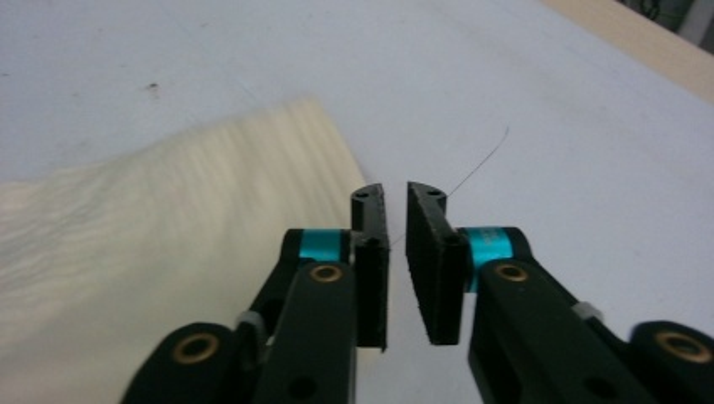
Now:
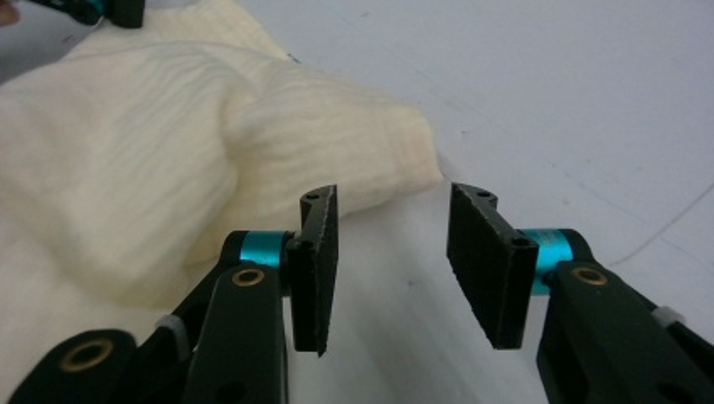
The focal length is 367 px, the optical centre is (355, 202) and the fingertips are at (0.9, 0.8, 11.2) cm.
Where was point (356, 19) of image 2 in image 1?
[196, 29]
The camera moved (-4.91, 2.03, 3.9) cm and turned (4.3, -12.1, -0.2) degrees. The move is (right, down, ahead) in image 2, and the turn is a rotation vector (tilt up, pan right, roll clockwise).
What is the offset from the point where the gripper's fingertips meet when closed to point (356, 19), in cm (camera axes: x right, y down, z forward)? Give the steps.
In image 1: (196, 29)
Lens distortion: small
Corrected for the turn = (196, 29) rotated by (-4.3, 12.1, 0.2) degrees = (285, 71)
Parallax in x = 285 - 356 = -71 px
Pixels from centre = 285 - 355 = -70 px
Depth = (focal length * move right - pixels from centre * move ahead) / parallax = (367 * (-4.91) - (-70) * 3.9) / (-71) = (-1801.97 - (-273)) / (-71) = -1528.97 / (-71) = 21.5 cm
Right of the camera = (x - centre x) * depth / focal length = (356 - 355) * 21.5 / 367 = 0.1 cm
Down from the camera = (y - centre y) * depth / focal length = (19 - 202) * 21.5 / 367 = -10.7 cm
Offset = (right, down, depth) - fingertips = (0.1, -10.7, 21.5) - (0.9, 0.8, 11.2) = (-0.8, -11.5, 10.3) cm
Would closing now pinch that exact spot? no
